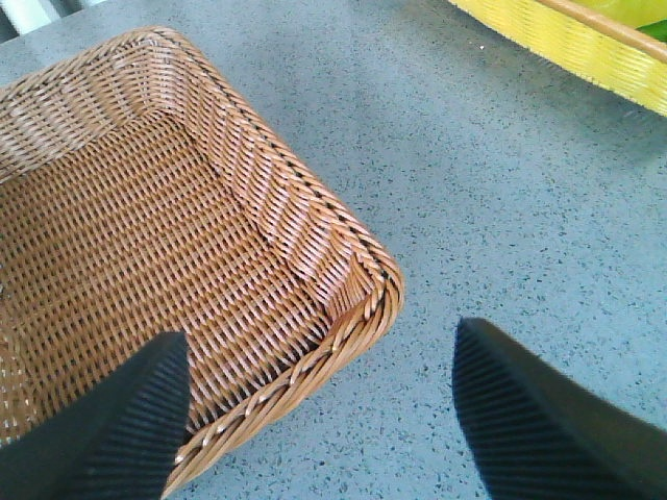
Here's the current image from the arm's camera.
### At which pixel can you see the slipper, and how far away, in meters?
I can't see the slipper here.

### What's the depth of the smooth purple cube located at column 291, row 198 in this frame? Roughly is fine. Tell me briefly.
This photo doesn't show any smooth purple cube.

### Where in the image can you see a brown wicker basket?
column 302, row 224

